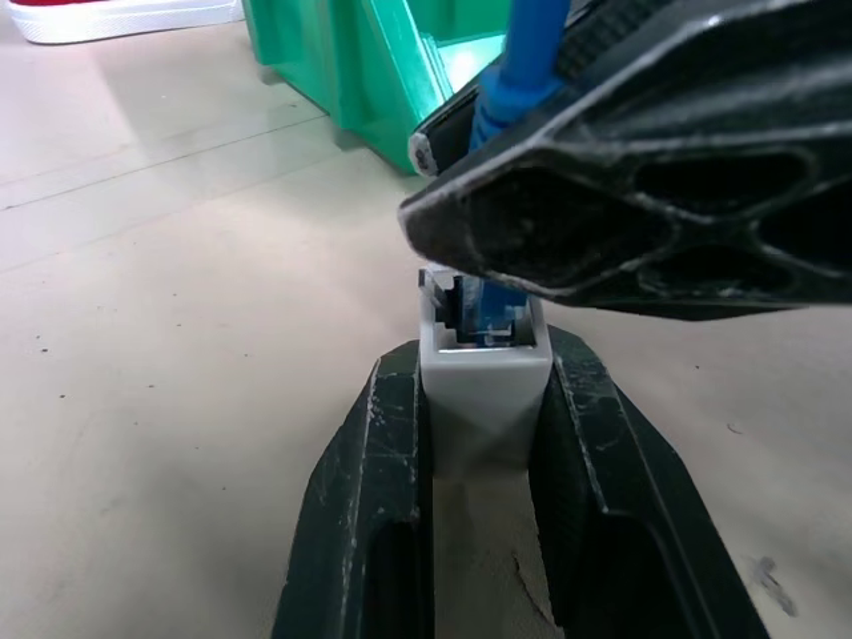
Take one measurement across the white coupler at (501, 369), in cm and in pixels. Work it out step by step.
Physical size ≈ 1.7 cm
Endpoints: (421, 371), (552, 368)
Apparent size = √((552 - 421)² + (371 - 368)²) = 131 px
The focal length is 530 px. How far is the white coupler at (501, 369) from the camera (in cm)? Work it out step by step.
Depth = focal length × physical size / apparent size = 530 × 1.7 / 131 = 6.9 cm
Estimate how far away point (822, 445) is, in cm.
10.2
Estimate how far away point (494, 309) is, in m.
0.070
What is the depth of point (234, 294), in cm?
14.1
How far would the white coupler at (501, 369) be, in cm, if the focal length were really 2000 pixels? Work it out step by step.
Depth = focal length × physical size / apparent size = 2000 × 1.7 / 131 = 26.0 cm
